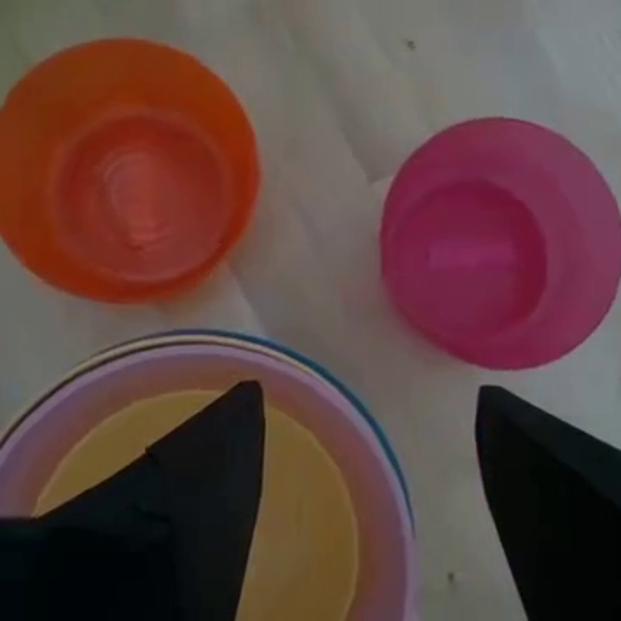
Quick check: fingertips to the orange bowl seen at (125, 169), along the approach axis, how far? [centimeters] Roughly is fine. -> 20 centimeters
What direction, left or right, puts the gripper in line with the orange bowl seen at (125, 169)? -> left
